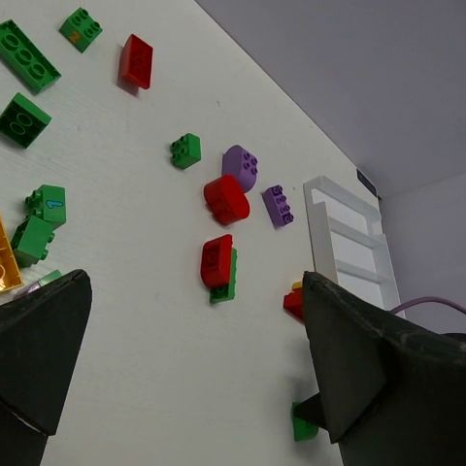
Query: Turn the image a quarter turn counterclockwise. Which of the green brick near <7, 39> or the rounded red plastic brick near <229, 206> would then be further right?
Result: the rounded red plastic brick
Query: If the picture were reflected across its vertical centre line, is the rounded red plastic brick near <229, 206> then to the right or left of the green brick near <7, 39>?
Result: left
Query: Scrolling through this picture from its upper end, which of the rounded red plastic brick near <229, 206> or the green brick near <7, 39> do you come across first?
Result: the green brick
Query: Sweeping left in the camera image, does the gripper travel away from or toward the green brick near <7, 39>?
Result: toward
